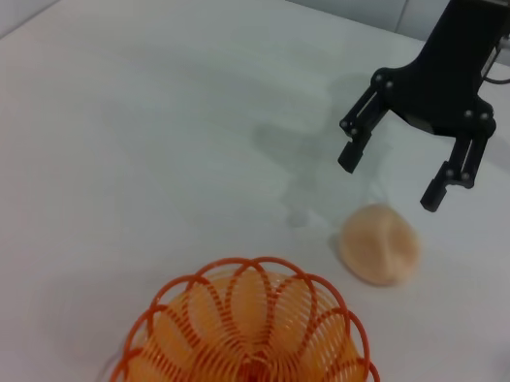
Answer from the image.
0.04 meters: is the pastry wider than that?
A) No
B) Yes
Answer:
B
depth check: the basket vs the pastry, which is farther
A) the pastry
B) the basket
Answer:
A
